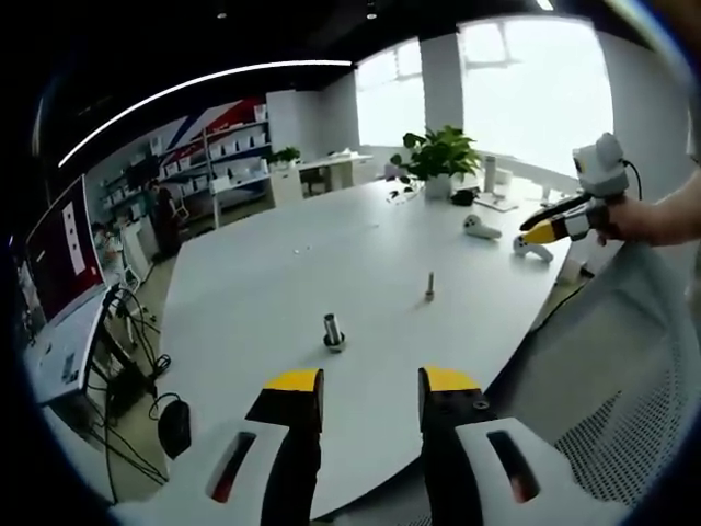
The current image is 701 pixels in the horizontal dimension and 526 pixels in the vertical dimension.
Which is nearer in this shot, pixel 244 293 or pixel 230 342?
pixel 230 342

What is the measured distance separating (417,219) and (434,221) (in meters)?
0.061

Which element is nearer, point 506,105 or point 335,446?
point 335,446

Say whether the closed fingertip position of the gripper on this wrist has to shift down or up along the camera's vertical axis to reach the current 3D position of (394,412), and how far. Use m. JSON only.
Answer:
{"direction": "down", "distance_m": 0.138}

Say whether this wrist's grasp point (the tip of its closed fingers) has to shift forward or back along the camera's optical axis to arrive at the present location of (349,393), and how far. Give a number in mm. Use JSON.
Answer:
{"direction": "forward", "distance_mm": 161}

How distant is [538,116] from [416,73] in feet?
6.512

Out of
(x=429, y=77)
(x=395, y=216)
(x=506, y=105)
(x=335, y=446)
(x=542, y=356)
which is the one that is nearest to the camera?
(x=335, y=446)

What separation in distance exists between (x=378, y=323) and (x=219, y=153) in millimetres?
5453

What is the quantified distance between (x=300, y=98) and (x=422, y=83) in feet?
11.130

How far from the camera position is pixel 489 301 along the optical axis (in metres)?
0.418

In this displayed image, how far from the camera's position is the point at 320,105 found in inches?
186.54

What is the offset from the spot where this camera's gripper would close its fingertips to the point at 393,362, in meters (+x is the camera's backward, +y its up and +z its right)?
(-0.203, -0.093, 0.042)

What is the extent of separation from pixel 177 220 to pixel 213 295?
12.543ft

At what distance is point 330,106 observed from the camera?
4499 millimetres

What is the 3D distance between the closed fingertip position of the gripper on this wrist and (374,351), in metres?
0.239

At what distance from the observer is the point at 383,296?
462 mm

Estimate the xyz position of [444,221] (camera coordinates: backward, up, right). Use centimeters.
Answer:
(-77.9, 15.7, 26.9)

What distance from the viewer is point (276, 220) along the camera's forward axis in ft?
3.063

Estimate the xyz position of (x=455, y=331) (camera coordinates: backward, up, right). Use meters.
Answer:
(-0.366, -0.111, 0.149)

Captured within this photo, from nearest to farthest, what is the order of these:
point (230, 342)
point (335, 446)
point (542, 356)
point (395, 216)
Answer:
point (335, 446), point (542, 356), point (230, 342), point (395, 216)

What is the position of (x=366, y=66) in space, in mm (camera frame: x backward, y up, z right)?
(-3195, 3801, -25)

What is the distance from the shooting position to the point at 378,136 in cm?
376.3

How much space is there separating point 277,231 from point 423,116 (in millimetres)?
3181

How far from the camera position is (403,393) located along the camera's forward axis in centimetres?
27.9

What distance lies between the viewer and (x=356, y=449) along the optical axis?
0.702 ft

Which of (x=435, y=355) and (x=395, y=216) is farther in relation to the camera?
(x=395, y=216)

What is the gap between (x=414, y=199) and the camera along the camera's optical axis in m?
1.024
